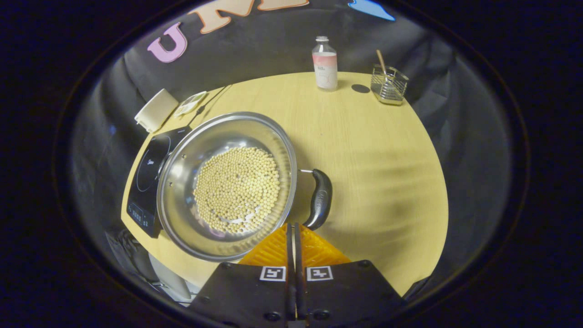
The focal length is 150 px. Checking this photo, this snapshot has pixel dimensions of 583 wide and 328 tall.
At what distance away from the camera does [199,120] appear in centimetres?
39.6

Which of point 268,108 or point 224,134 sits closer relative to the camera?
point 224,134

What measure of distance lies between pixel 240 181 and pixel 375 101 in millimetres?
387

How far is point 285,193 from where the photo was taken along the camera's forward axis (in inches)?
8.43

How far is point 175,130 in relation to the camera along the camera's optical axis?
1.025 feet

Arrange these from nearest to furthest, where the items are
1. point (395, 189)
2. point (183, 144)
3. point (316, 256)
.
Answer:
point (316, 256)
point (395, 189)
point (183, 144)

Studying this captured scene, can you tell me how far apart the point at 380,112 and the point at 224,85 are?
59.8 cm

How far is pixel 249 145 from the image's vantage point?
0.28m

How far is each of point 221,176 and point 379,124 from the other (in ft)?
1.16

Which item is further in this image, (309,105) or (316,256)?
(309,105)

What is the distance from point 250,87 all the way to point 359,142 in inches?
16.65

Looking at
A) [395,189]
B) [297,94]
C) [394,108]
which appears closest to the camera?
[395,189]

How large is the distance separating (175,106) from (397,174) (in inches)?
35.56

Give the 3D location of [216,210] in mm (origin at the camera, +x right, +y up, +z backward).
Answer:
(-138, -88, -234)

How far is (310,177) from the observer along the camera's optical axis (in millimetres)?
237

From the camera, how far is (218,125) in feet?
0.81

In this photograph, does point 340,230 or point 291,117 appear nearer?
point 340,230

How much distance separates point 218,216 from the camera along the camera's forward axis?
0.746 feet

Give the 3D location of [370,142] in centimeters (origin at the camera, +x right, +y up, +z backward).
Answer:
(15.0, 5.5, -24.9)

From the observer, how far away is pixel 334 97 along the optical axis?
0.33m

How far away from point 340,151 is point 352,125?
0.08 m

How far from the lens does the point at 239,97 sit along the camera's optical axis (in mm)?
410

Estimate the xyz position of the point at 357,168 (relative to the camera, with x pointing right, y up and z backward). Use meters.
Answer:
(0.112, -0.001, -0.230)
